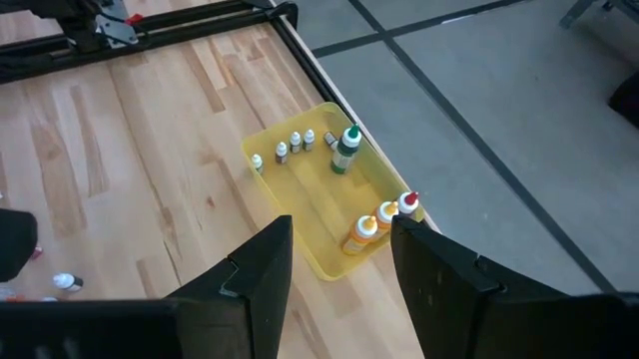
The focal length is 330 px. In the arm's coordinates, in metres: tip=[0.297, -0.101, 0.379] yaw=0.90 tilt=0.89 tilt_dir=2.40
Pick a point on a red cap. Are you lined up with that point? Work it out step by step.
Red cap: pixel (411, 198)
Where the gripper would land, going straight down: (299, 332)
Error right in the picture ≈ 0.149 m
Error up in the picture ≈ 0.163 m
Picture right, in the arm's axes = (cos(yaw), sin(yaw)) = (cos(0.90), sin(0.90)) = (0.622, 0.783)
Picture up, in the arm's axes = (-sin(yaw), cos(yaw)) = (-0.783, 0.622)
Move = error right × picture right + error up × picture up = 0.149 × (0.622, 0.783) + 0.163 × (-0.783, 0.622) = (-0.035, 0.218) m
New position = tip + move = (0.297, -0.101) + (-0.035, 0.218) = (0.262, 0.117) m
Distance to move = √((-0.035)² + 0.218²) = 0.221 m
Lined up (within 0.02 m)? 0.221 ≥ 0.02, so no
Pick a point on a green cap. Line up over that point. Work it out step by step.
Green cap: pixel (353, 131)
Where the gripper would land, going straight down: (299, 332)
Error right in the picture ≈ 0.071 m
Error up in the picture ≈ 0.269 m
Picture right, in the arm's axes = (cos(yaw), sin(yaw)) = (cos(0.90), sin(0.90)) = (0.622, 0.783)
Picture up, in the arm's axes = (-sin(yaw), cos(yaw)) = (-0.783, 0.622)
Move = error right × picture right + error up × picture up = 0.071 × (0.622, 0.783) + 0.269 × (-0.783, 0.622) = (-0.166, 0.223) m
New position = tip + move = (0.297, -0.101) + (-0.166, 0.223) = (0.131, 0.122) m
Distance to move = √((-0.166)² + 0.223²) = 0.278 m
Lined up already (within 0.02 m)? 0.278 ≥ 0.02, so no
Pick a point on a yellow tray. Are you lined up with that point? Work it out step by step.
Yellow tray: pixel (324, 197)
Where the gripper would land, going straight down: (299, 332)
Error right in the picture ≈ 0.037 m
Error up in the picture ≈ 0.207 m
Picture right, in the arm's axes = (cos(yaw), sin(yaw)) = (cos(0.90), sin(0.90)) = (0.622, 0.783)
Picture up, in the arm's axes = (-sin(yaw), cos(yaw)) = (-0.783, 0.622)
Move = error right × picture right + error up × picture up = 0.037 × (0.622, 0.783) + 0.207 × (-0.783, 0.622) = (-0.139, 0.158) m
New position = tip + move = (0.297, -0.101) + (-0.139, 0.158) = (0.158, 0.057) m
Distance to move = √((-0.139)² + 0.158²) = 0.210 m
Lined up (within 0.02 m)? 0.210 ≥ 0.02, so no
